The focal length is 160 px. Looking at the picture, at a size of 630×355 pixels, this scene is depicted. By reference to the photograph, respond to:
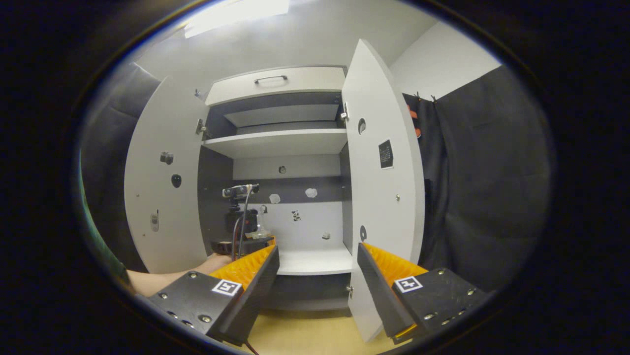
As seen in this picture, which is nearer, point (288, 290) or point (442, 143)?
point (288, 290)

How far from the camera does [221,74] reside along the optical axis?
1.191 metres

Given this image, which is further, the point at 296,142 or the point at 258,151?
the point at 258,151

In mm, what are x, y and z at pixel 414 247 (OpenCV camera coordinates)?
(113, 85, 140)

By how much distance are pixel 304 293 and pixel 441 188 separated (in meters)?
1.008

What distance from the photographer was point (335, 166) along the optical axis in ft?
2.293

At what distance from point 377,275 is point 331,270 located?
36.2 cm

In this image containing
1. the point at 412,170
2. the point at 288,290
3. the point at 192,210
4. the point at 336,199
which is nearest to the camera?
the point at 412,170

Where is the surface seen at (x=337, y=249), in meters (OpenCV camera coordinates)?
(0.090, 0.315, 0.582)

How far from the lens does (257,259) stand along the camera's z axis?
0.372ft

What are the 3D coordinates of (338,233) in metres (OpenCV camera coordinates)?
(0.106, 0.273, 0.680)

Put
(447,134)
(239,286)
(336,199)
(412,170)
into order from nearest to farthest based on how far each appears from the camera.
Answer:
(239,286)
(412,170)
(336,199)
(447,134)

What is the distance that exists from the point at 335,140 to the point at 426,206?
29.19 inches

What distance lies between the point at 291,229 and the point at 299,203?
14.2cm

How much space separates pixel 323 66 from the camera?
45.4 cm

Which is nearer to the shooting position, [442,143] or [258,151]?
[258,151]

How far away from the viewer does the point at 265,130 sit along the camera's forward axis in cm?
67.6

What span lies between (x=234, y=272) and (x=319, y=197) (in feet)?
2.010

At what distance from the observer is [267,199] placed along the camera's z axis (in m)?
0.685

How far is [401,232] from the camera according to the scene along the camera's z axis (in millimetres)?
167

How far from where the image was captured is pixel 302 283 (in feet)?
1.738

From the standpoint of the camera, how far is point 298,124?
68.2cm

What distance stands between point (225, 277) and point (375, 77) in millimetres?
333
